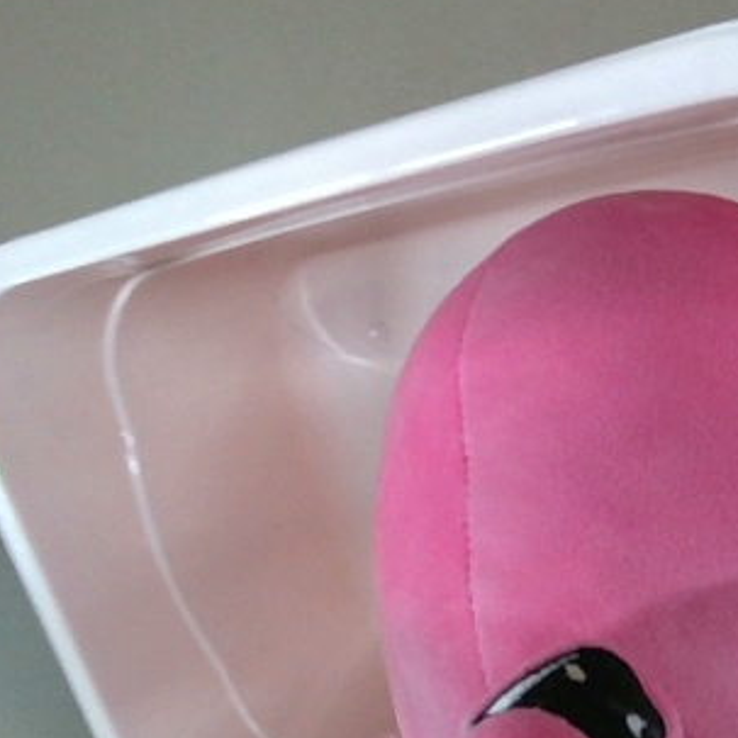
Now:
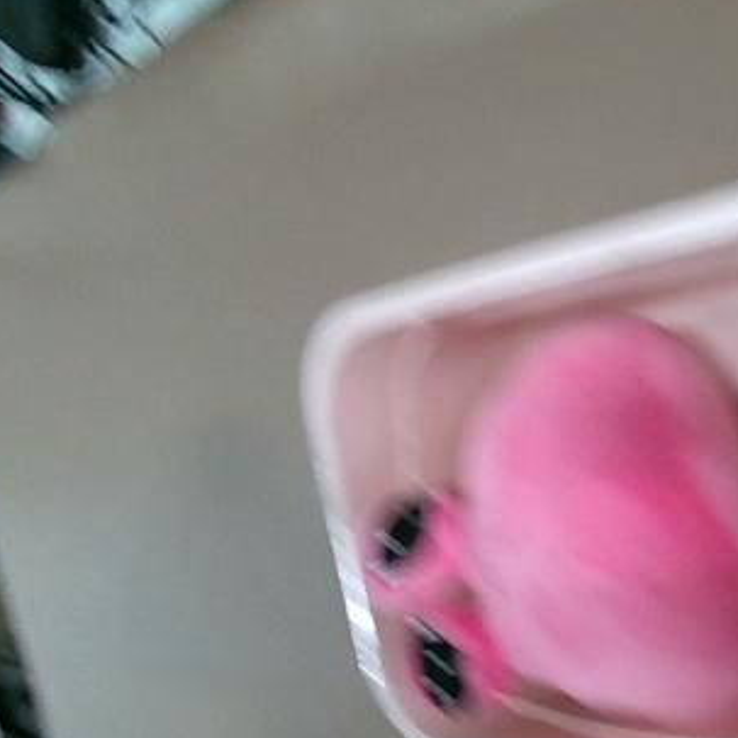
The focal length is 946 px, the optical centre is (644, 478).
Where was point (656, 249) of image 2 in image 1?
[552, 150]
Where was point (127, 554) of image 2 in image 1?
out of view
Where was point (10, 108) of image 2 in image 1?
out of view
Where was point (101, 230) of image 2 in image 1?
out of view
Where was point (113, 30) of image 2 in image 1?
out of view
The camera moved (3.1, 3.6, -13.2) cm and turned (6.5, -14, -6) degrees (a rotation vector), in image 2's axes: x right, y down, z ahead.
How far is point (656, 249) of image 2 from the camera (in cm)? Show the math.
Match in image 1: (552, 150)
Lens distortion: small
With the camera's turn undone = (552, 150) rotated by (-6.5, 14, 6) degrees = (812, 268)
Disparity in x = 812 - 656 = 156 px
Pixels from centre = 812 - 644 = 168 px
Depth = (focal length × move right - pixels from centre × move ahead) / disparity = (946 × 3.1 - 168 × (-13.2)) / 156 = (2932.6 - (-2217.6)) / 156 = 5150.2 / 156 = 33.0 cm
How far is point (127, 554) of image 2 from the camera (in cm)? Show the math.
Match in image 1: out of view, so can't triangulate
Depth ≈ 98.2 cm
